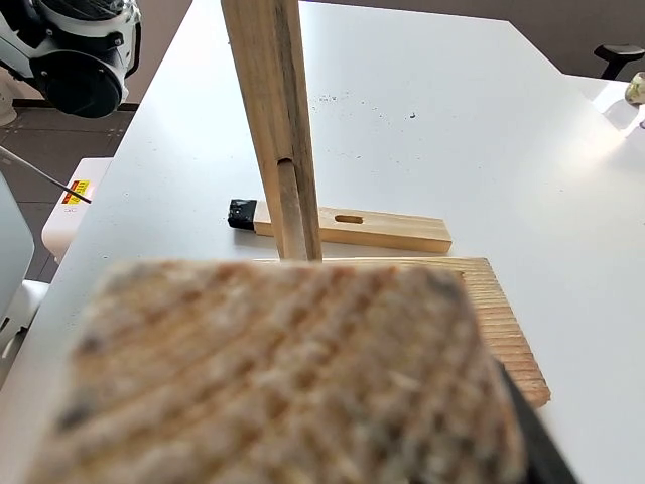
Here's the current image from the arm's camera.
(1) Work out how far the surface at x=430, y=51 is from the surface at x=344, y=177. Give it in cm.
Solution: approximately 44.2 cm
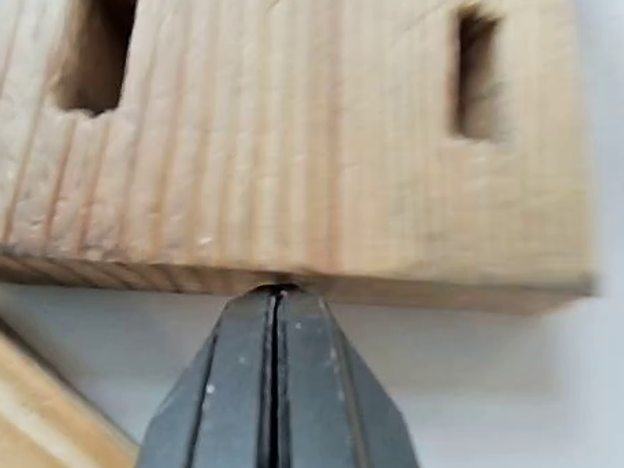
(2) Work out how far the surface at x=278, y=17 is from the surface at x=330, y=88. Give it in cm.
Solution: approximately 2.2 cm
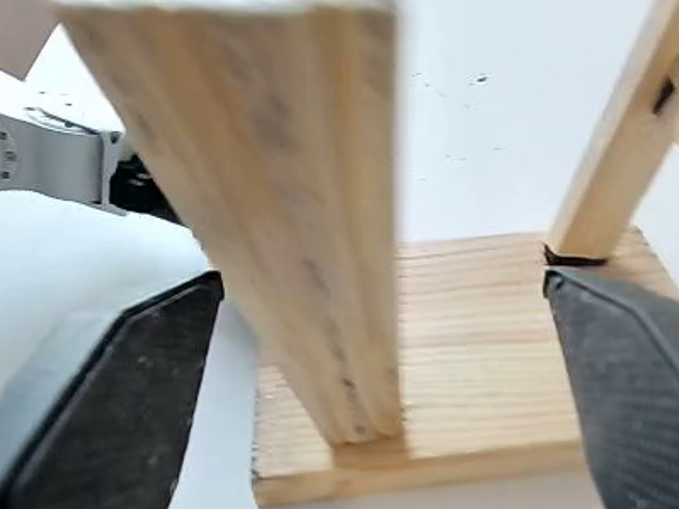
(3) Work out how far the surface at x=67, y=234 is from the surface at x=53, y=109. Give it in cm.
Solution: approximately 9.2 cm
